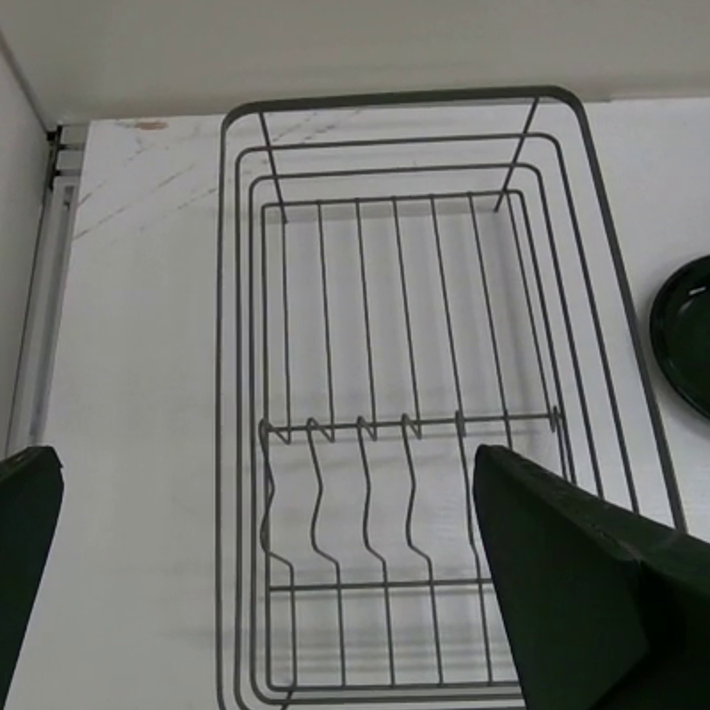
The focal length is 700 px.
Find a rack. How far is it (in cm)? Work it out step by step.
Pixel: (422, 294)
Opposite edges: (217, 414), (657, 414)
Size in the image = 657 - 217 = 440 px
Actual size ≈ 32.0 cm
Distance from the camera = focal length * actual size / size in the image = 700 * 32.0 / 440 = 50.9 cm
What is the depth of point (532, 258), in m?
0.553
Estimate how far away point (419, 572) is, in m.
0.468
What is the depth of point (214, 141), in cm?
61.6
